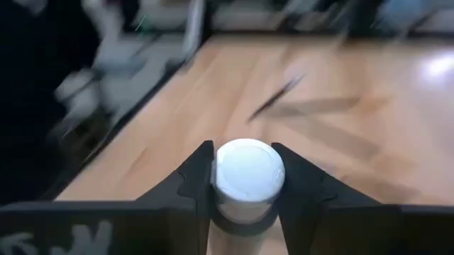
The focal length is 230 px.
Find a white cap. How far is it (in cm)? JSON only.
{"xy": [250, 174], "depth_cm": 8.4}
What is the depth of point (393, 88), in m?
0.364
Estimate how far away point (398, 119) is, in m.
0.305
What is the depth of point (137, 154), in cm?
29.6
